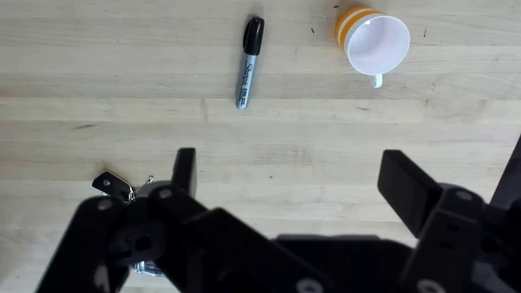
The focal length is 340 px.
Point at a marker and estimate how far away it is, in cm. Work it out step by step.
Pixel: (254, 28)
Opposite edges: (240, 109), (256, 17)
Apparent size = √((256 − 240)² + (109 − 17)²) = 93 px
Actual size ≈ 14.1 cm
Depth = focal length × actual size ÷ apparent size = 340 × 14.1 ÷ 93 = 51.5 cm
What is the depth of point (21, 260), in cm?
74.9
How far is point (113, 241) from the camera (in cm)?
9.9
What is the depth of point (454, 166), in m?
0.58
